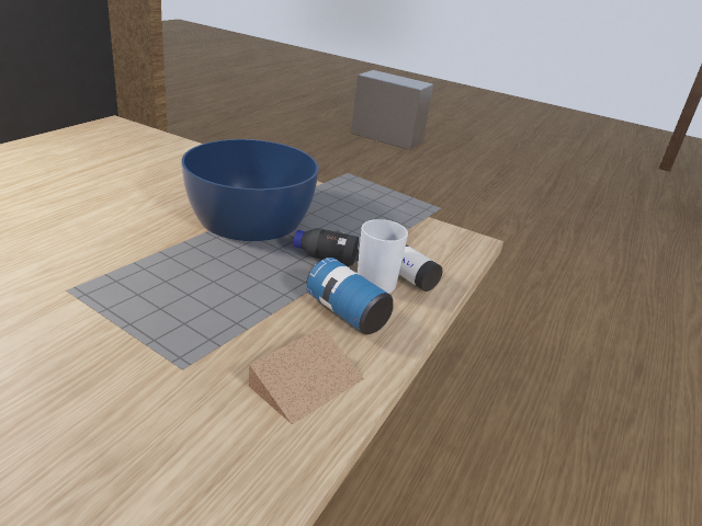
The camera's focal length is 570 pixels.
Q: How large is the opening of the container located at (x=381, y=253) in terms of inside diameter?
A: 6.7 centimeters
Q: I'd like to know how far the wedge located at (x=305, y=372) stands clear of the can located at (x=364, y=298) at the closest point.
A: 4.9 centimeters
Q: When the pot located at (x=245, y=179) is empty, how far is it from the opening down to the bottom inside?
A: 10.2 centimeters
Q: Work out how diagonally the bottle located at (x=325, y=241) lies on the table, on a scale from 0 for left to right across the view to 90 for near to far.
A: 14°
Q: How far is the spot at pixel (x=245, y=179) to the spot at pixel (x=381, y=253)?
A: 41.3 centimeters
